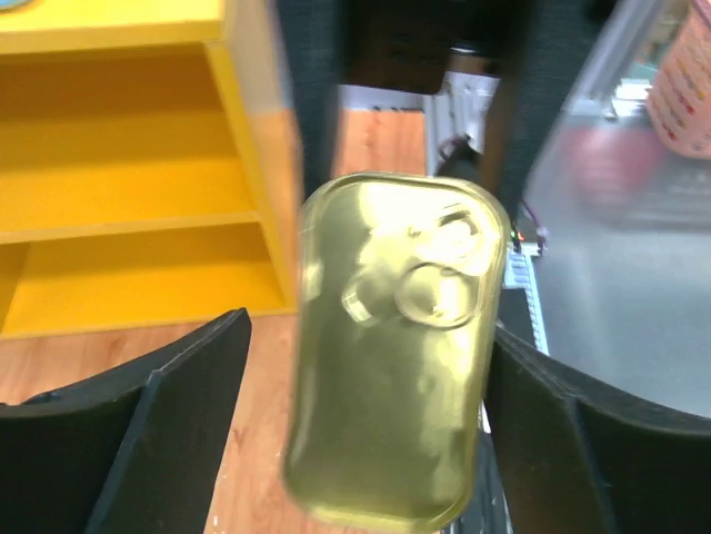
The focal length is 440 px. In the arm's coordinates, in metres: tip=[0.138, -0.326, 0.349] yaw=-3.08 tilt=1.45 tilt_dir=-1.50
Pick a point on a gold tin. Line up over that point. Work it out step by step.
Gold tin: pixel (403, 260)
Spot straight below the gripper: (360, 325)
Gap right in the image ≈ 0.013 m
Gap up in the image ≈ 0.000 m
Image right, in the arm's axes = (cos(yaw), sin(yaw)) = (cos(-3.08), sin(-3.08)) = (-0.998, -0.062)
Image up, in the arm's axes = (-sin(yaw), cos(yaw)) = (0.062, -0.998)
Move = gap right × image right + gap up × image up = 0.013 × (-0.998, -0.062) + 0.000 × (0.062, -0.998) = (-0.013, -0.001) m
Target = tip + move = (0.138, -0.326) + (-0.013, -0.001) = (0.125, -0.327) m
Length of the move = √((-0.013)² + (-0.001)²) = 0.013 m
Lined up before the move (within 0.02 m)? 0.013 < 0.02, so yes
